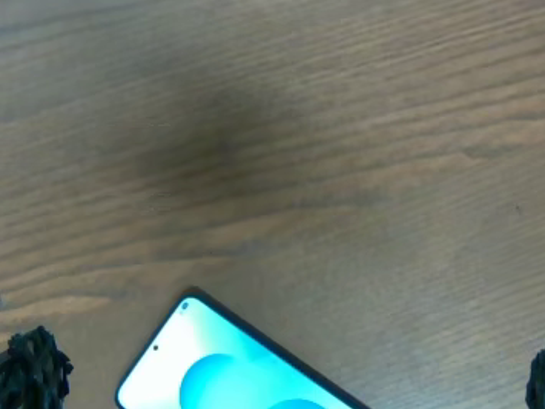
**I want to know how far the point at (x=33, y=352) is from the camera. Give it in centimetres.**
9.4 cm

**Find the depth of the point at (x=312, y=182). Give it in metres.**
0.319 m

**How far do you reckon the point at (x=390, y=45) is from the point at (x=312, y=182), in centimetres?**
11.4 cm

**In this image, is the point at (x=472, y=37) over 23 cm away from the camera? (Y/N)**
Y

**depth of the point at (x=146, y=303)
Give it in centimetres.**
30.6 cm

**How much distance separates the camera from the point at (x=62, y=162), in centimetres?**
33.6 cm

